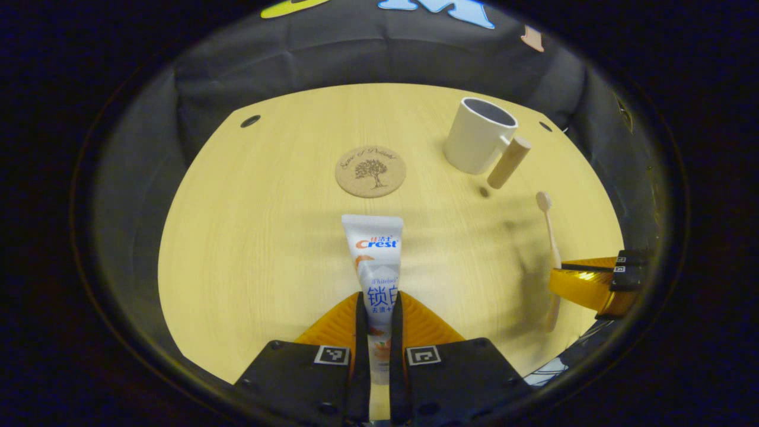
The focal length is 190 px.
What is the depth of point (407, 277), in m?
0.18
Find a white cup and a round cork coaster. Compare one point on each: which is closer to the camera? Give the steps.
White cup: at (483, 128), depth ≈ 17.9 cm
Round cork coaster: at (370, 168), depth ≈ 24.5 cm
Depths: 17.9 < 24.5
Closer: white cup
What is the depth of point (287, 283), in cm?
17.5
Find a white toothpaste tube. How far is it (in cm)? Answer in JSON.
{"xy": [370, 235], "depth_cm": 12.9}
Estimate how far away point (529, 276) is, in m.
0.18
